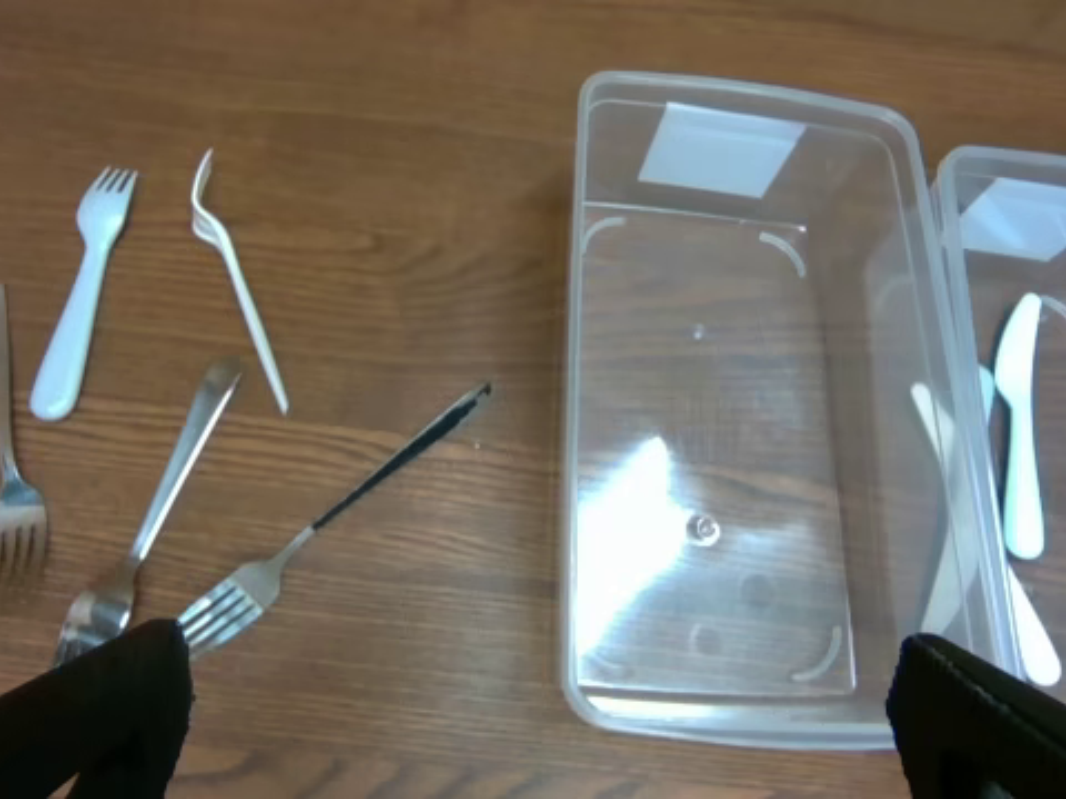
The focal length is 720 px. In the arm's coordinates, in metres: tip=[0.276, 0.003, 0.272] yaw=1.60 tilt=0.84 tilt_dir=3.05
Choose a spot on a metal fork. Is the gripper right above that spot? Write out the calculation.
Metal fork: at (243, 595)
Spot straight below the gripper: (461, 674)
Gap right in the picture ≈ -0.108 m
Gap up in the picture ≈ 0.034 m
Picture right, in the arm's axes = (cos(yaw), sin(yaw)) = (cos(1.60), sin(1.60)) = (-0.029, 1.000)
Picture up, in the arm's axes = (-sin(yaw), cos(yaw)) = (-1.000, -0.029)
Move = gap right × picture right + gap up × picture up = -0.108 × (-0.029, 1.000) + 0.034 × (-1.000, -0.029) = (-0.031, -0.109) m
Target = tip + move = (0.276, 0.003) + (-0.031, -0.109) = (0.245, -0.106) m
Length of the move = √((-0.031)² + (-0.109)²) = 0.113 m
Lined up (within 0.02 m)? 0.113 ≥ 0.02, so no
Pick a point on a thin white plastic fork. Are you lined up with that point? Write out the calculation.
Thin white plastic fork: at (209, 229)
Spot straight below the gripper: (461, 674)
Gap right in the picture ≈ -0.159 m
Gap up in the picture ≈ 0.239 m
Picture right, in the arm's axes = (cos(yaw), sin(yaw)) = (cos(1.60), sin(1.60)) = (-0.029, 1.000)
Picture up, in the arm's axes = (-sin(yaw), cos(yaw)) = (-1.000, -0.029)
Move = gap right × picture right + gap up × picture up = -0.159 × (-0.029, 1.000) + 0.239 × (-1.000, -0.029) = (-0.234, -0.166) m
Target = tip + move = (0.276, 0.003) + (-0.234, -0.166) = (0.042, -0.163) m
Length of the move = √((-0.234)² + (-0.166)²) = 0.287 m
Lined up (within 0.02 m)? 0.287 ≥ 0.02, so no
